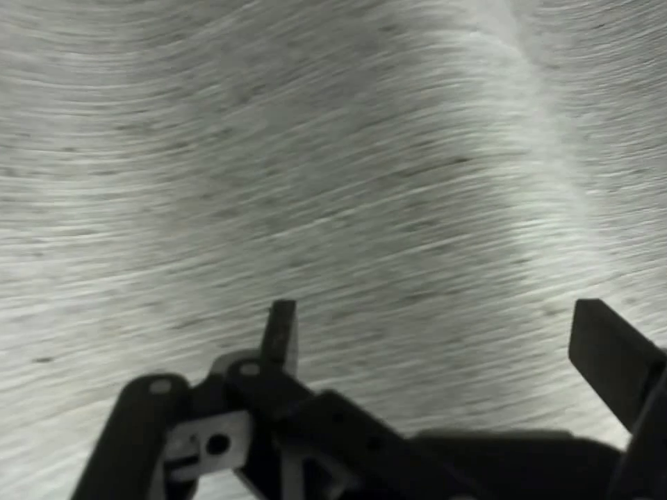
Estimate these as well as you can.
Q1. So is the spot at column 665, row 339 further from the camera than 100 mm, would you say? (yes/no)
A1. yes

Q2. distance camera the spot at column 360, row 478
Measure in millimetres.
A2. 78 mm

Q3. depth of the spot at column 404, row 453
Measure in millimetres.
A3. 81 mm

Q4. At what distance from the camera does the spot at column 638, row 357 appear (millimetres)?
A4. 125 mm

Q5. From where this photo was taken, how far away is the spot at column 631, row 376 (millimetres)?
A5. 127 mm

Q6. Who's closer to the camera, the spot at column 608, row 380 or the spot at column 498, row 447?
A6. the spot at column 498, row 447

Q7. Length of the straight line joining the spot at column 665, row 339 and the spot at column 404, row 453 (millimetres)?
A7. 216 mm

